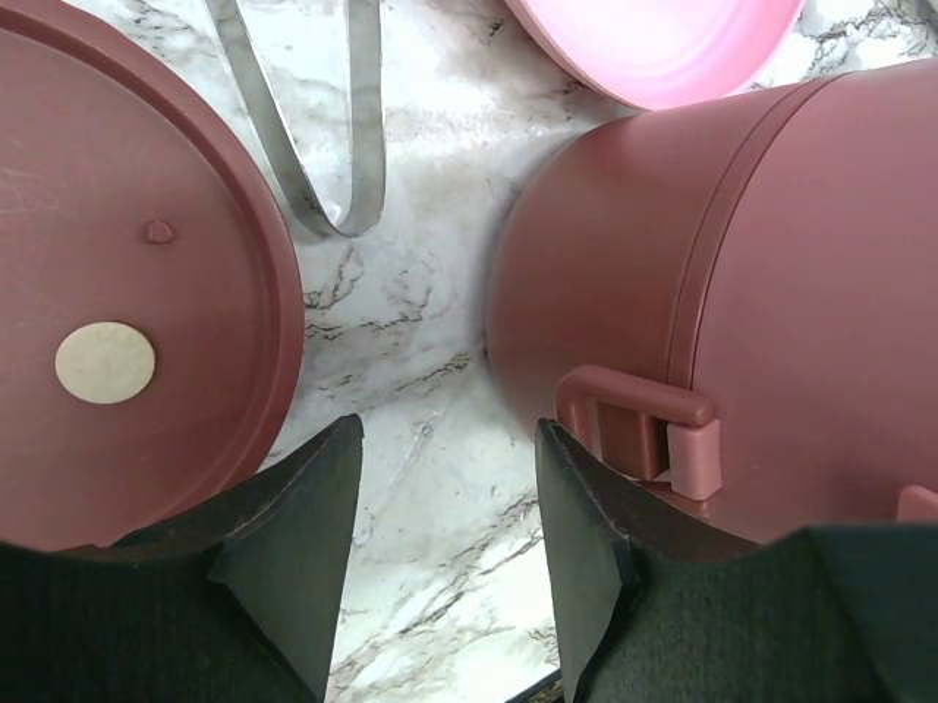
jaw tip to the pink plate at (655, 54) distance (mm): 187
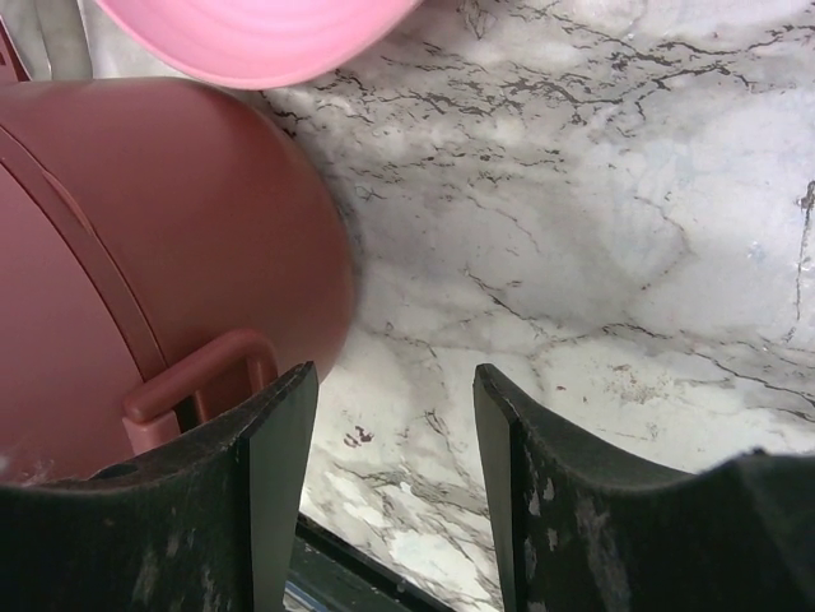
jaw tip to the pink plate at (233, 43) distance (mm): 124
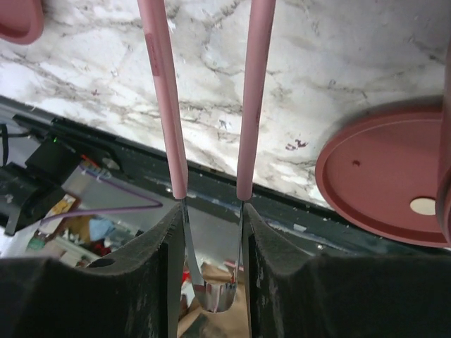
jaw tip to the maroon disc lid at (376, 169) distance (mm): 134
